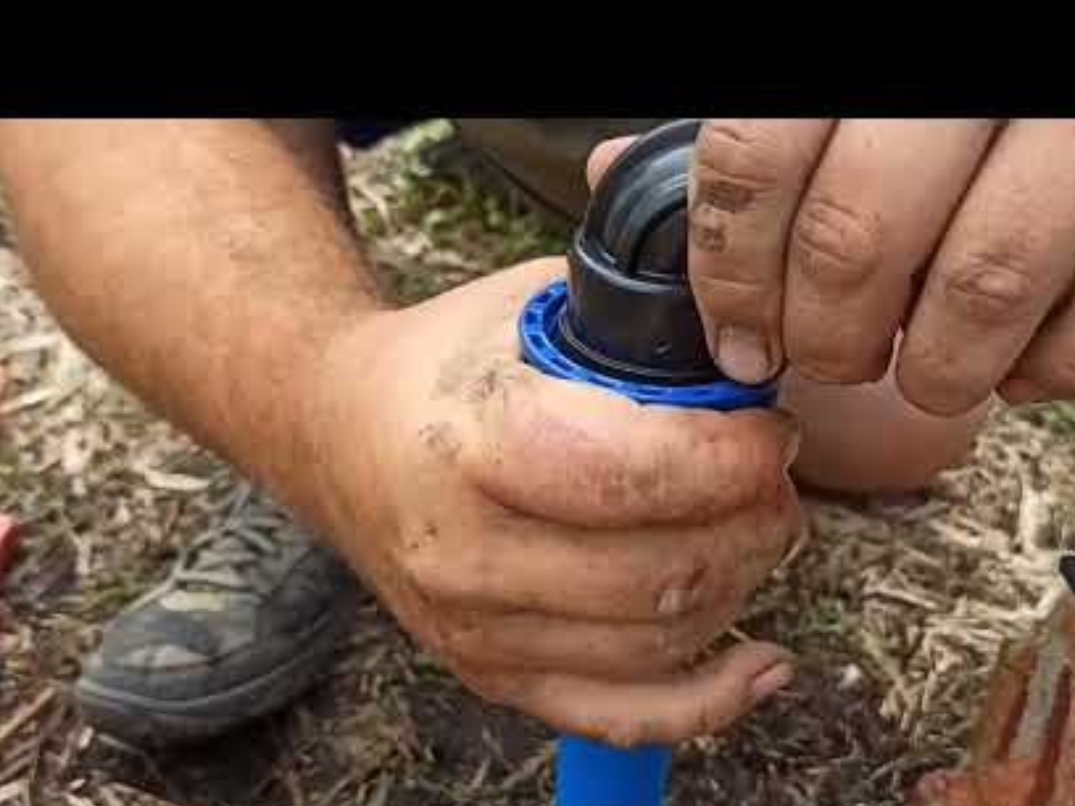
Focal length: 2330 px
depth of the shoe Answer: 103 centimetres
